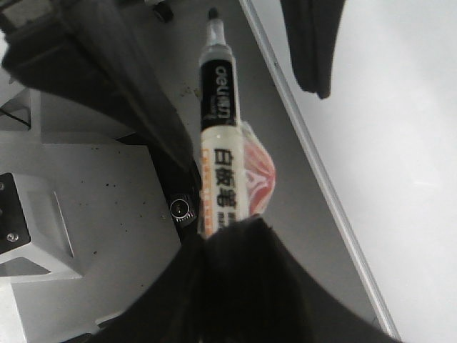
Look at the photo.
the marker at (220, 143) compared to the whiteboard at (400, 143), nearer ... the marker
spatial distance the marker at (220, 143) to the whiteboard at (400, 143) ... 256 mm
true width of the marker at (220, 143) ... 16 mm
